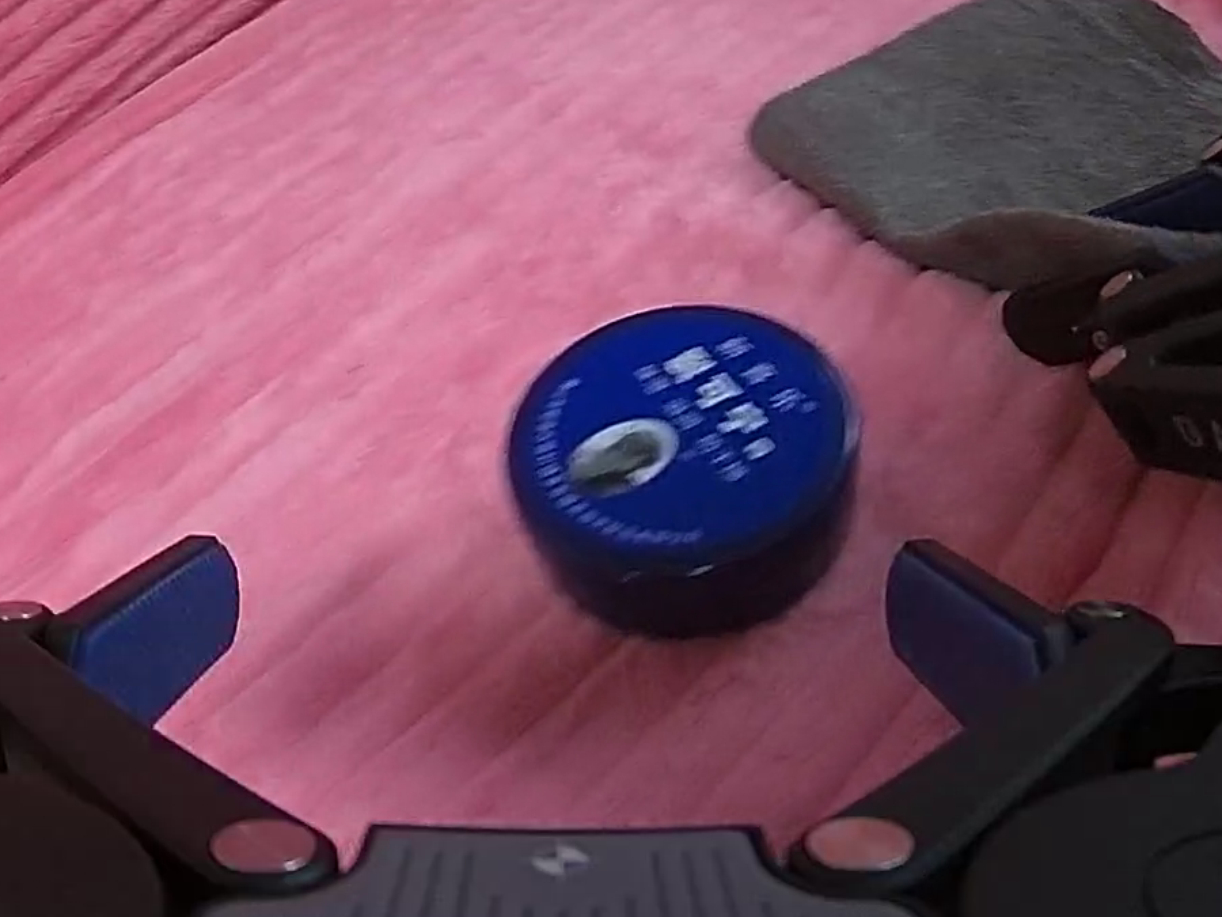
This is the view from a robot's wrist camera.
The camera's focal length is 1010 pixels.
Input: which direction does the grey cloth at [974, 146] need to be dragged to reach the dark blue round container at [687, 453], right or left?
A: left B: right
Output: A
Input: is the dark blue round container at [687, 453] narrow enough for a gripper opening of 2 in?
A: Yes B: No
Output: B
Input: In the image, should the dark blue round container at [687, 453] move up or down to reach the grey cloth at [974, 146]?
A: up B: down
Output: A
